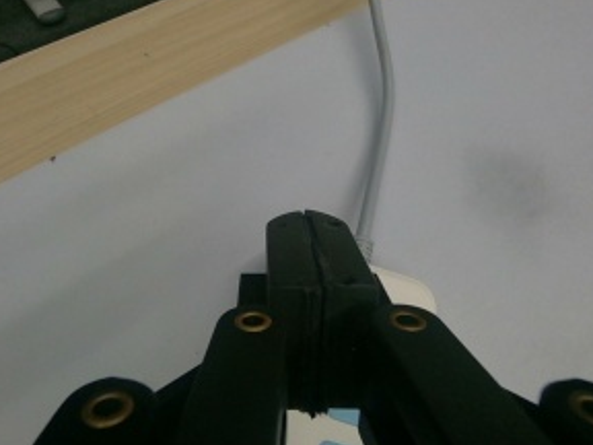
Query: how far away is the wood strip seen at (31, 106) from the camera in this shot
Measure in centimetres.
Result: Estimated at 25.7 cm.
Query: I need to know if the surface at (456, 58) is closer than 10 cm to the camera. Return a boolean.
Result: false
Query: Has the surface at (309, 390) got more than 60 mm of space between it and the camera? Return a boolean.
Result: true
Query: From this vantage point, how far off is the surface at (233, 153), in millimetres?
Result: Close to 245 mm.
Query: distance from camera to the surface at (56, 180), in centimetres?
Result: 21.8 cm, roughly.
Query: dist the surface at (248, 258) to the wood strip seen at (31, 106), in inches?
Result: It comes to 6.5 in.
